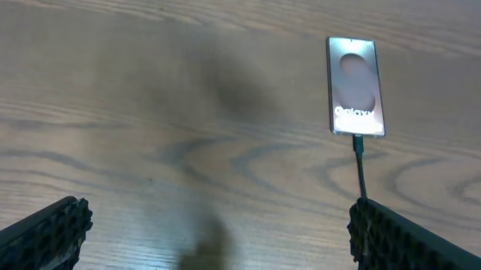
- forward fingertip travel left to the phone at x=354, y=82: 13in
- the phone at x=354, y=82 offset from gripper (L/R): right: 8in
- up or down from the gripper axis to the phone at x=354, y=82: down
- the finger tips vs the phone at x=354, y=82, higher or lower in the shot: lower
